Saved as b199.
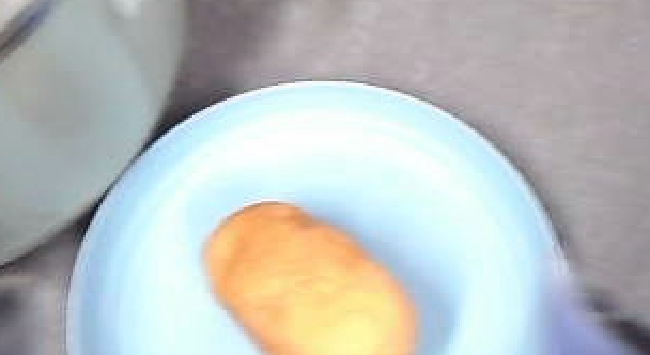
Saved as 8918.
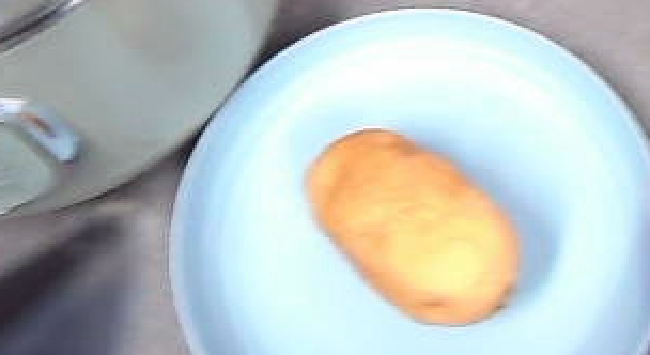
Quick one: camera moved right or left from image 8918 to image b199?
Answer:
right
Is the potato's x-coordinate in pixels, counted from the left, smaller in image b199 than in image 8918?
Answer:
yes
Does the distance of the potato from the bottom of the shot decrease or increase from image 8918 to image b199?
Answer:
decrease
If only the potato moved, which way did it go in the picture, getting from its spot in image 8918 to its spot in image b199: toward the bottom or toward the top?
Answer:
toward the bottom
